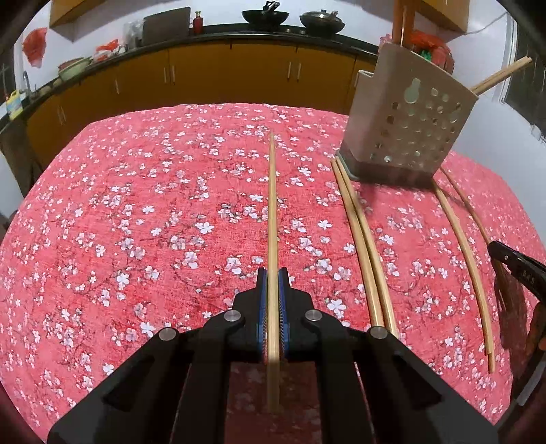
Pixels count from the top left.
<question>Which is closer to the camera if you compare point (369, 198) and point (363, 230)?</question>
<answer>Going with point (363, 230).</answer>
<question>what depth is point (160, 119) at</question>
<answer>26.6 cm from the camera.</answer>
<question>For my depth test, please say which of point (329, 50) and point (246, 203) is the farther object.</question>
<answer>Point (329, 50) is the more distant one.</answer>
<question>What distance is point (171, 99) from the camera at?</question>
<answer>Point (171, 99) sits about 106.5 cm away.</answer>
